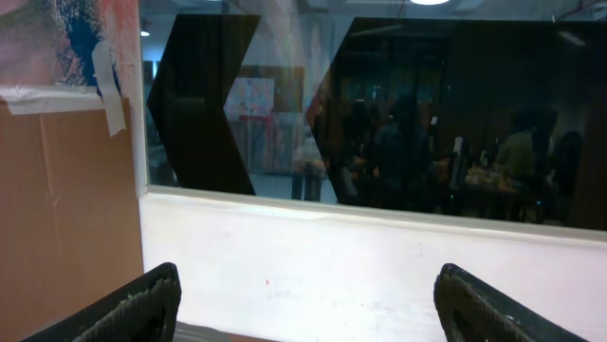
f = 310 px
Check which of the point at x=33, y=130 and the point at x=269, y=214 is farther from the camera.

The point at x=269, y=214

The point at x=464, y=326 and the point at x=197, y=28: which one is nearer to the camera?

The point at x=464, y=326

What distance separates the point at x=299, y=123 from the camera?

70.7cm

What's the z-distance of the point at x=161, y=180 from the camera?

81.1cm

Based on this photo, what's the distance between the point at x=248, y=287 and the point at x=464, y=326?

77.7cm

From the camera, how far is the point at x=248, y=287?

79.1cm

